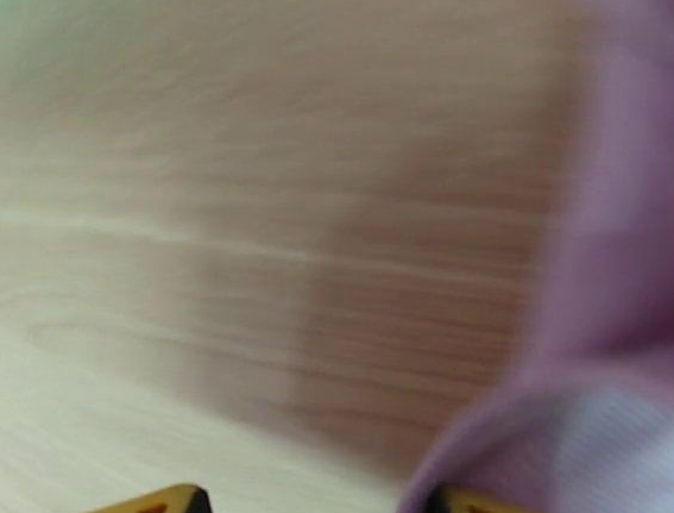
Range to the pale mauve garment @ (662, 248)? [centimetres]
~8.5 cm
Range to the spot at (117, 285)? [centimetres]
~13.3 cm
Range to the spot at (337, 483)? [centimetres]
~11.4 cm
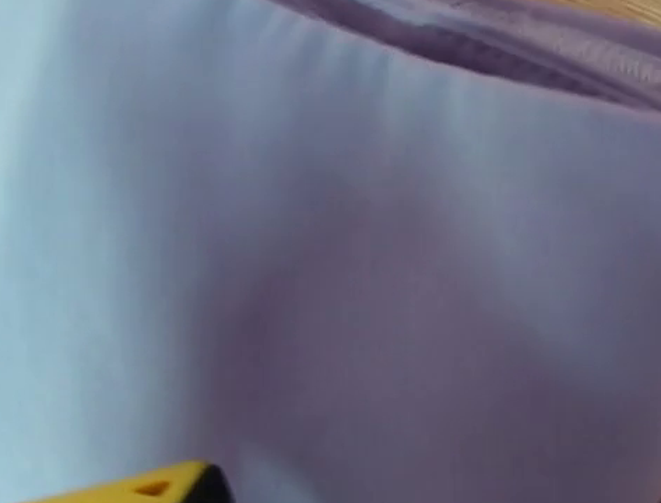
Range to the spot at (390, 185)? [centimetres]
~11.4 cm
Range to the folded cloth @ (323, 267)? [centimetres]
~11.5 cm
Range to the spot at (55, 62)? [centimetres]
~11.2 cm
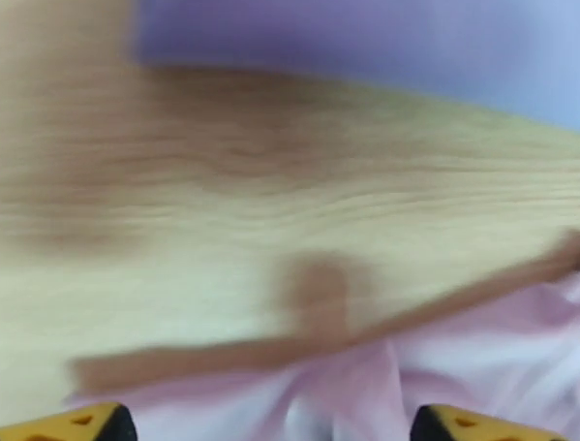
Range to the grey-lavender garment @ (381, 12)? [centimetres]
~9.9 cm
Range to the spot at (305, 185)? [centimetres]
~13.0 cm
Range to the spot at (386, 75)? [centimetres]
~10.7 cm
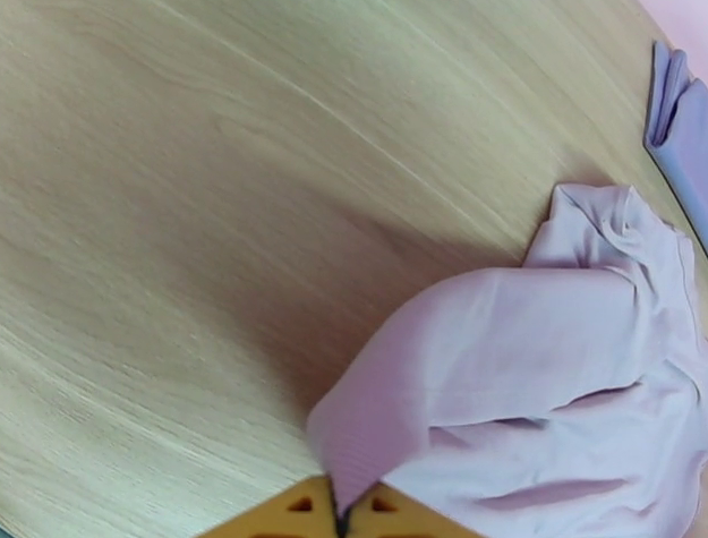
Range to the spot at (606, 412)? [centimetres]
~27.6 cm
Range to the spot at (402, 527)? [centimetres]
~7.0 cm
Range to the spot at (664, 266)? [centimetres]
~30.6 cm
